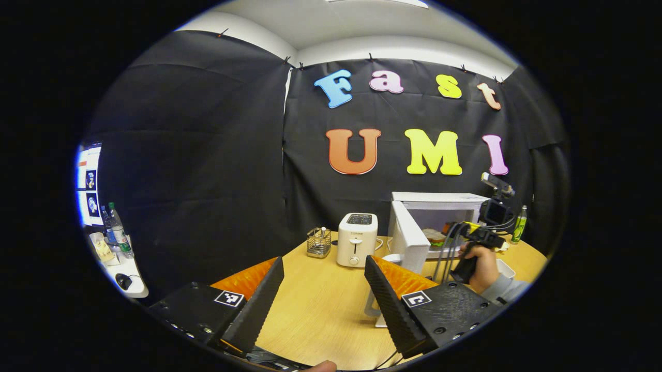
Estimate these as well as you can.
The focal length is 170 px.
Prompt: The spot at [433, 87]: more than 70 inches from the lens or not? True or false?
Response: false

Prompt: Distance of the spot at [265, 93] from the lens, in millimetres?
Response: around 762 millimetres

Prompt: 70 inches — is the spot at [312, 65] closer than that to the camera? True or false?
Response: true

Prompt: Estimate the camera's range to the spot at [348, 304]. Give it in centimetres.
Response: around 29.5 centimetres

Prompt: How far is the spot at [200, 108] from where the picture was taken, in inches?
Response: around 19.1 inches

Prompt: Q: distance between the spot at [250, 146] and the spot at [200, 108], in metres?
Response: around 0.354 metres

